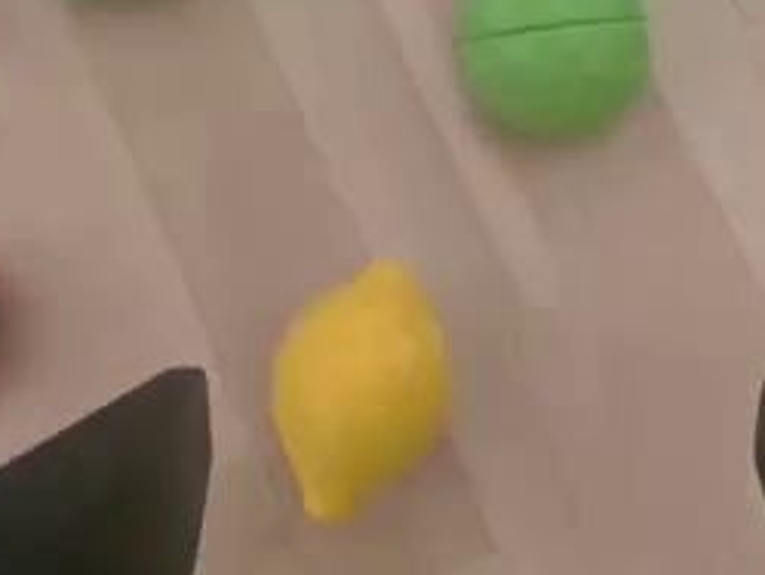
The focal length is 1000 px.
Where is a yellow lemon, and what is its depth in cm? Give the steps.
Location: (357, 367)
Endpoints: (315, 303), (401, 473)
Span in pixels = √((401 - 315)² + (473 - 303)²) = 191 px
Actual span ≈ 4.5 cm
Depth = focal length · actual span / span in pixels = 1000 · 4.5 / 191 = 23.6 cm
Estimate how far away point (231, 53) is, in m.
0.28
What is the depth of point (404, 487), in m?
0.26
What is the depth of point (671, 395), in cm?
25.8
